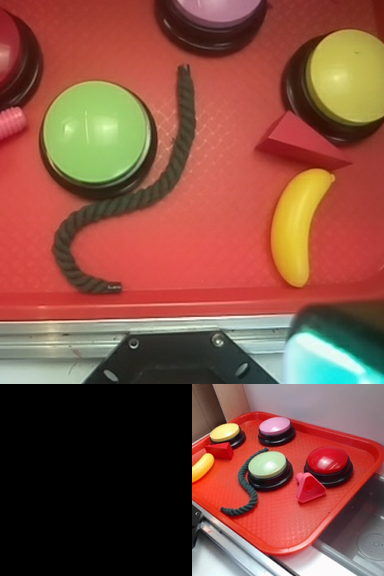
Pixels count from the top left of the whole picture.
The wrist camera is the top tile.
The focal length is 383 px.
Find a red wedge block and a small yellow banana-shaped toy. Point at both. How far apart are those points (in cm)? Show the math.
Red wedge block: at (298, 142), depth ~ 26.3 cm
Small yellow banana-shaped toy: at (301, 227), depth ~ 26.6 cm
Offset in the image plane ~ 5.9 cm
Depth offset = 26.6 - 26.3 = 0.3 cm
Distance = sqrt(offset in the image plane**2 + depth offset**2) = sqrt(5.9**2 + 0.3**2) = 5.9 cm
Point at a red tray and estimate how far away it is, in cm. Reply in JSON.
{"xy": [153, 282], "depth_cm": 28.6}
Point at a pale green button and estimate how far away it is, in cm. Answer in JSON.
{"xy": [97, 132], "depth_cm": 25.3}
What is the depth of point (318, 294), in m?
0.279
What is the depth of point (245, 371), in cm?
26.3
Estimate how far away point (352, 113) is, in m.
0.260
